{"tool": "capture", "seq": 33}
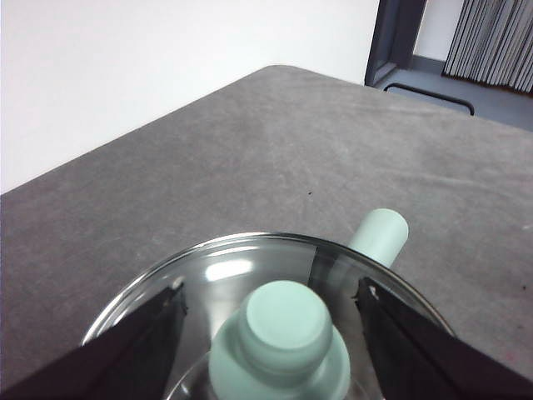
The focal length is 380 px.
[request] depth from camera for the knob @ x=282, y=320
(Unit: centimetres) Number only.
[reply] 12.0
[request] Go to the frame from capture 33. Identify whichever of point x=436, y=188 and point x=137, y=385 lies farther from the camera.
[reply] point x=436, y=188
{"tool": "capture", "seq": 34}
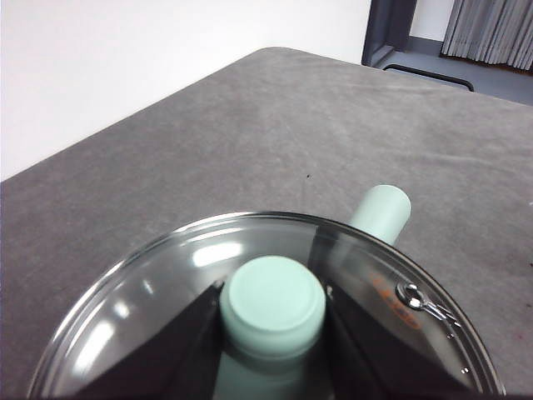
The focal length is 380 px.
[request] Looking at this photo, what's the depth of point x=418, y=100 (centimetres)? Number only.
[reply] 62.0
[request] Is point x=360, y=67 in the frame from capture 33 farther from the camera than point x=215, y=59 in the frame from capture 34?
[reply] yep
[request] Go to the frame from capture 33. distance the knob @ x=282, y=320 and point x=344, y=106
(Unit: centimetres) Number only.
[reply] 60.5
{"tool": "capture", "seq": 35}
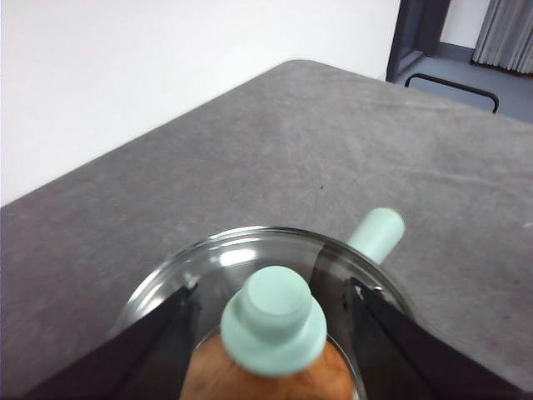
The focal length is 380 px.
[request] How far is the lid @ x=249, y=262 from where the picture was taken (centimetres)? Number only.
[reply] 25.0
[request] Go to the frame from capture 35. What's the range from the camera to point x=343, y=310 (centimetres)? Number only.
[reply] 23.6
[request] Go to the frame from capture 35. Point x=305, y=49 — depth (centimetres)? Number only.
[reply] 87.9
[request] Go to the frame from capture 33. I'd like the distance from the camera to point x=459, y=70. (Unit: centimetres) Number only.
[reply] 296.5
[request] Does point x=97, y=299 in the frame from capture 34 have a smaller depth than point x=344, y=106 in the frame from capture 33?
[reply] yep
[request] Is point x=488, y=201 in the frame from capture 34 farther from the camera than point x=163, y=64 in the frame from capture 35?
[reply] nope
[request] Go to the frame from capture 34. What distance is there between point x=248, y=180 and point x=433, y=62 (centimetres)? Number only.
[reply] 298.7
